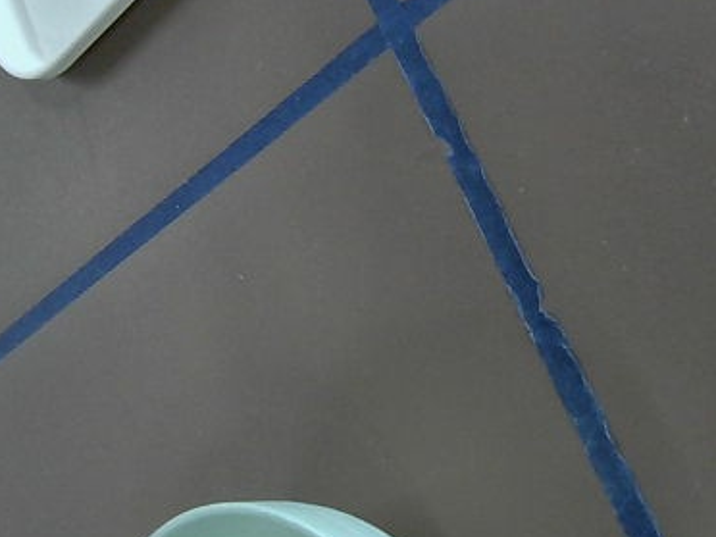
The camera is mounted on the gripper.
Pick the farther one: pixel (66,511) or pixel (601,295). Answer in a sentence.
Comparing pixel (66,511) with pixel (601,295), the object at greater depth is pixel (66,511).
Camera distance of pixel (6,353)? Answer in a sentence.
Measured from the camera, pixel (6,353) is 16.2 inches away.
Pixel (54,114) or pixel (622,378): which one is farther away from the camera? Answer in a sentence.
Given pixel (54,114) and pixel (622,378), the farther one from the lens is pixel (54,114).
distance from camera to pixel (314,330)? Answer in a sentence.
The estimated depth of pixel (314,330) from the camera is 12.2 inches.
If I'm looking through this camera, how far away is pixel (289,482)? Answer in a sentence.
Pixel (289,482) has a depth from the camera of 12.5 inches.
